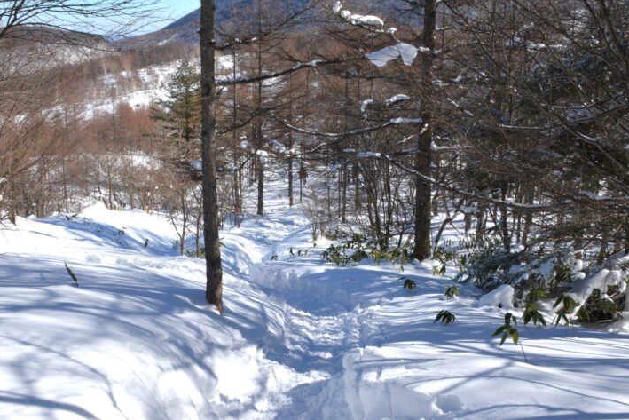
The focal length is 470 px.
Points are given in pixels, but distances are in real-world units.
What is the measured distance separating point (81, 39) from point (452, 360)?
4433 millimetres

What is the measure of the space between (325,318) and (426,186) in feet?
10.8

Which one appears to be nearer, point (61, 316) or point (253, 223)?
point (61, 316)

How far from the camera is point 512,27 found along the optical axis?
3.80 meters

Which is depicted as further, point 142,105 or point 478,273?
point 142,105

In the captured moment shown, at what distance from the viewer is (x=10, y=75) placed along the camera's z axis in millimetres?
5383

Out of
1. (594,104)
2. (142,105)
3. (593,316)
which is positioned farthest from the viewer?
(142,105)

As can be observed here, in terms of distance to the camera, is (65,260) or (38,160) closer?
(65,260)

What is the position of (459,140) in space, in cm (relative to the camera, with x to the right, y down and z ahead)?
(162, -78, 525)

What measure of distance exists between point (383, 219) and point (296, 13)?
12.1 m

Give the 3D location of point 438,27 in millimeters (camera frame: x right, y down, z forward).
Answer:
(2391, -3519, 8935)

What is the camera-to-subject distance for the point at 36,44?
4827 millimetres

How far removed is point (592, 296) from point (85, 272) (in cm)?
622

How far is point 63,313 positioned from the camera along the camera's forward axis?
3.92 meters

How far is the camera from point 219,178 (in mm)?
17394

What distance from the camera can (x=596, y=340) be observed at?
4.77 metres

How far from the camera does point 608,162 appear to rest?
5.62 metres

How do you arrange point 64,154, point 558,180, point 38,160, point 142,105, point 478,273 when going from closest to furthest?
point 558,180 → point 478,273 → point 38,160 → point 64,154 → point 142,105

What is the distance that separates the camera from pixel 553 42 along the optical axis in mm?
4176

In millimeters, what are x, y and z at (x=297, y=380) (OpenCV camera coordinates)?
(-177, 1728, 4868)

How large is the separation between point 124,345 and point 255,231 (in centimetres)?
1990

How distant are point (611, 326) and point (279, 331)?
395cm

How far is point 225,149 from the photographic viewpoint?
7.24m
